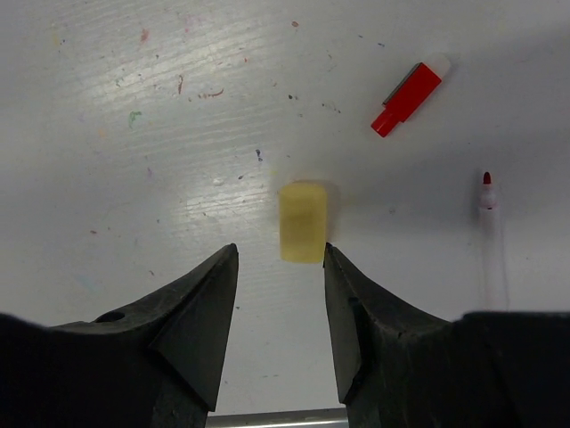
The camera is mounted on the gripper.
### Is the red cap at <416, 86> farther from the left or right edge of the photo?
Left

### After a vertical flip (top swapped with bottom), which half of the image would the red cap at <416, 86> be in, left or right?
Right

